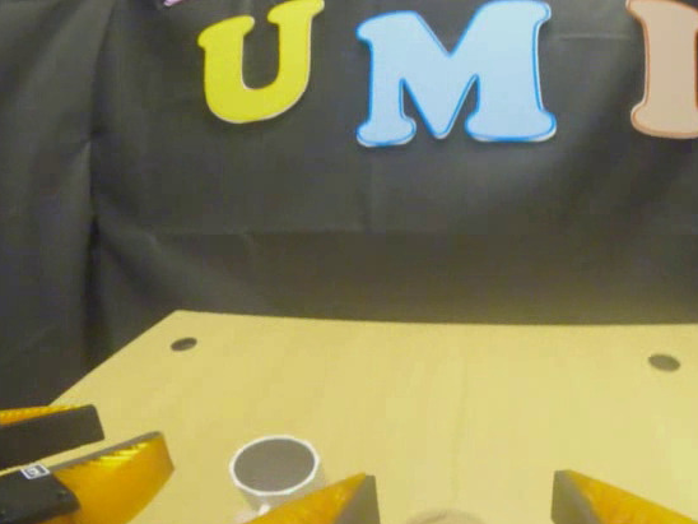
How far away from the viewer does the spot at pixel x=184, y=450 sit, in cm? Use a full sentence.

The estimated depth of the spot at pixel x=184, y=450 from the camera is 39.7 cm.

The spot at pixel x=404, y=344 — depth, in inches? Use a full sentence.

The spot at pixel x=404, y=344 is at a depth of 25.0 in.

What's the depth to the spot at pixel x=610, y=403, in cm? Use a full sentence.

The spot at pixel x=610, y=403 is at a depth of 39.0 cm.

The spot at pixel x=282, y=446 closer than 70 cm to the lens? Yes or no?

yes

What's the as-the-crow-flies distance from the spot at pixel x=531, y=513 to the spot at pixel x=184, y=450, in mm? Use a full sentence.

As the crow flies, the spot at pixel x=531, y=513 to the spot at pixel x=184, y=450 is 369 mm.

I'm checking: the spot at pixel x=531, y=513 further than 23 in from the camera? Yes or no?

no

